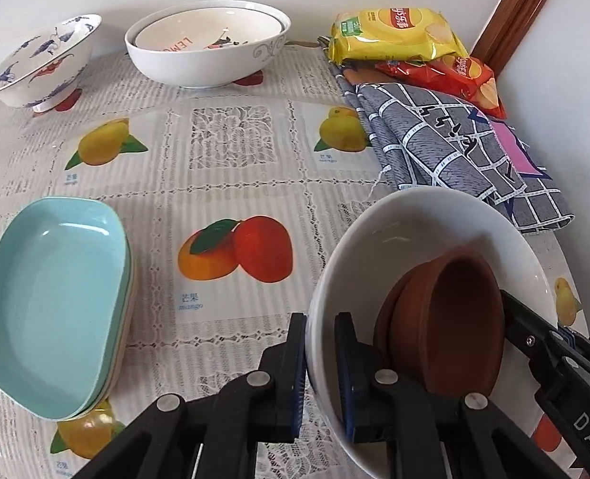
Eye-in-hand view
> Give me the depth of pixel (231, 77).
10.5 inches.
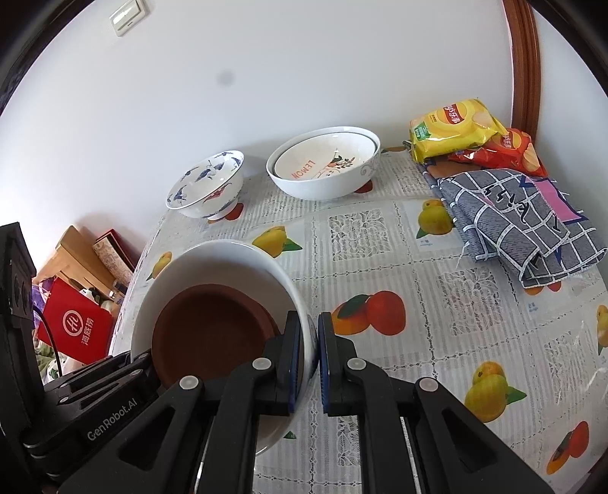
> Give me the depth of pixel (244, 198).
18.2 inches.
